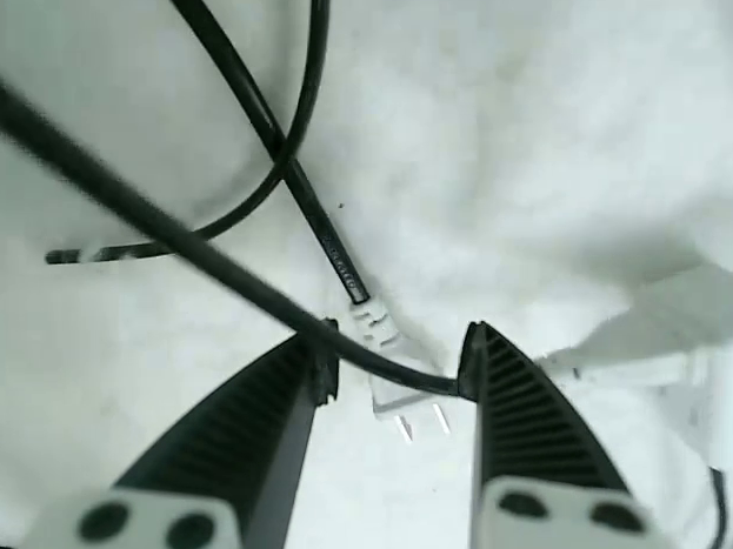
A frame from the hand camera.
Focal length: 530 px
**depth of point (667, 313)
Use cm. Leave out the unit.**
12.7

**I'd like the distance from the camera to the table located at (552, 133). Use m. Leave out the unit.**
0.121

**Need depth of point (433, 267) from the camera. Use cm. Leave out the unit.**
14.5

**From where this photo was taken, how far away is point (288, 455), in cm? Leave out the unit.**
10.0

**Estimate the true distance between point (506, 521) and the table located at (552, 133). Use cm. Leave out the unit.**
8.6

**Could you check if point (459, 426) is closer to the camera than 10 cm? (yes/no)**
no

